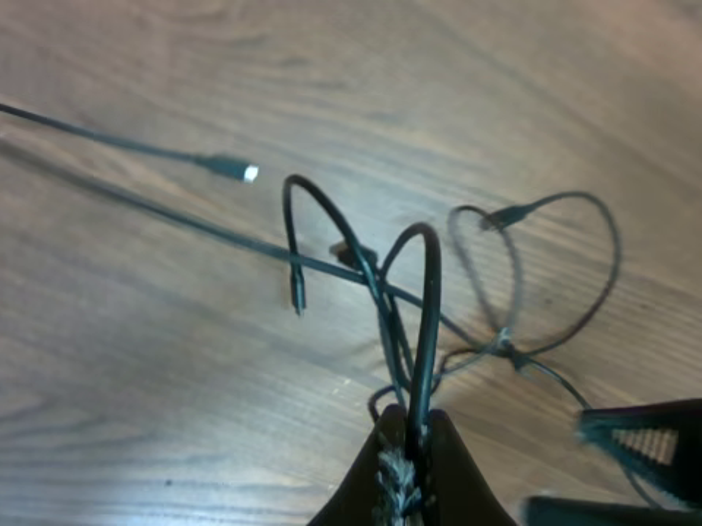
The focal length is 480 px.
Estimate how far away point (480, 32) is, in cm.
39.7
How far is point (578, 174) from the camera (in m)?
0.429
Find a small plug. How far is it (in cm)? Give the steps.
Pixel: (231, 167)
Edge pixels: (197, 158), (256, 173)
Size in pixels = sqrt((256 - 197)^2 + (173 - 158)^2) = 61 px
Physical size: about 4.0 cm
Depth = focal length * physical size / size in pixels = 480 * 4.0 / 61 = 31.5 cm
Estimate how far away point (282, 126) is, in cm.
34.5
